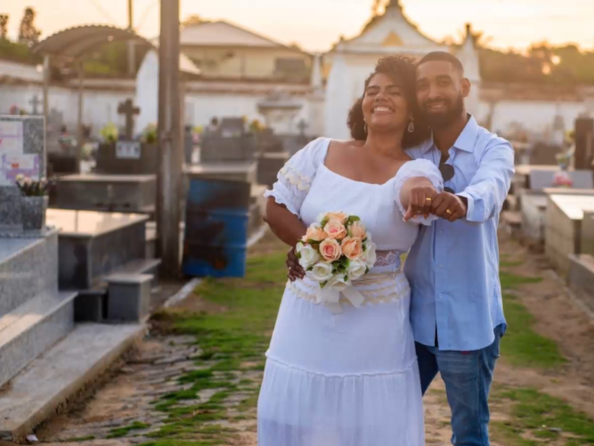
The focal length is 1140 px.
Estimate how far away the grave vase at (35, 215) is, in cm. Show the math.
Edges: (33, 196), (33, 230)
Actual size ≈ 25.7 cm
Size in the image = 230 - 196 = 34 px
Distance = focal length × actual size / size in the image = 1140 × 25.7 / 34 = 861.7 cm
